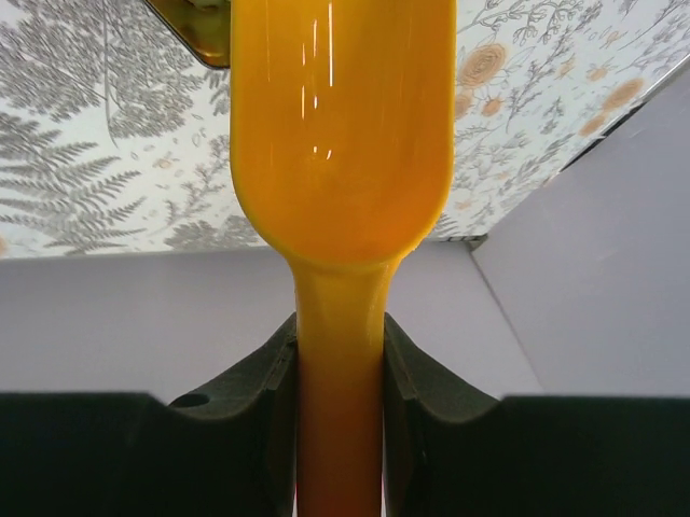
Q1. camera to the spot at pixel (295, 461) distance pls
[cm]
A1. Approx. 10.4 centimetres.

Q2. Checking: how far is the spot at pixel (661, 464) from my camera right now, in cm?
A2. Approx. 3.1 centimetres.

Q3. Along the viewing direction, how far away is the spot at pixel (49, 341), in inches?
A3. Approx. 14.4 inches.

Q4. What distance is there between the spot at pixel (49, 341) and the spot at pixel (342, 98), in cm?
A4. Approx. 39.3 centimetres.

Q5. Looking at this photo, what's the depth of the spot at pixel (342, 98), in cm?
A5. Approx. 9.0 centimetres.

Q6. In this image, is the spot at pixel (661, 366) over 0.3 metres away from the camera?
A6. Yes.

